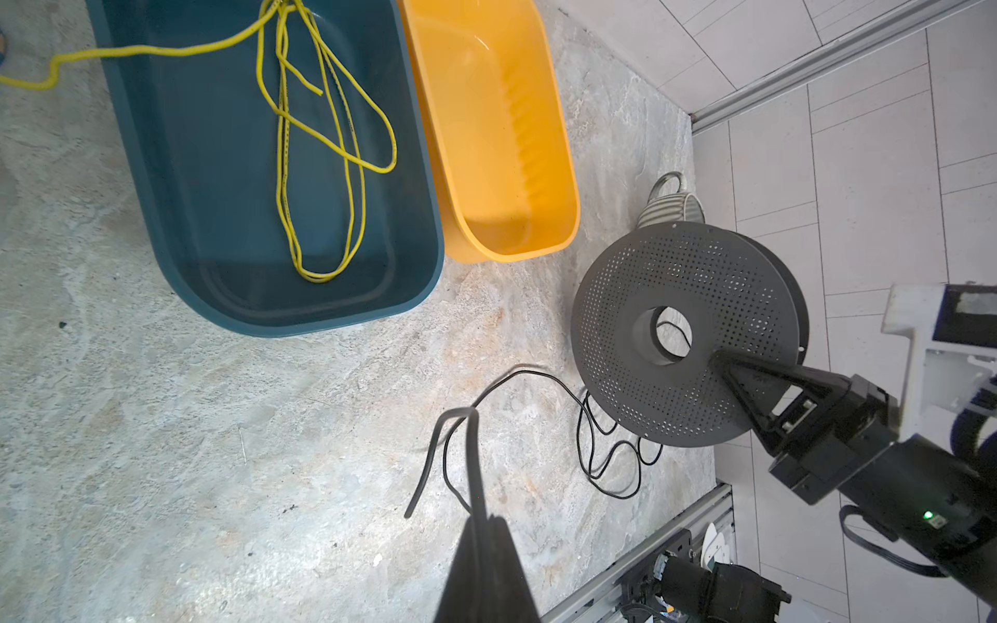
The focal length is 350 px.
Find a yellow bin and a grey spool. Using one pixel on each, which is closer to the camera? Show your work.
Yellow bin: at (486, 85), depth ≈ 37.8 cm
Grey spool: at (697, 269), depth ≈ 30.4 cm
Depths: 30.4 < 37.8
Closer to the camera: grey spool
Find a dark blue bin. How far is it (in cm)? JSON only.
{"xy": [195, 115], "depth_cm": 22.5}
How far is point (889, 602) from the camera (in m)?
0.569
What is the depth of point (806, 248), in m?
0.638
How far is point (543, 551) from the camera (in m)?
0.399
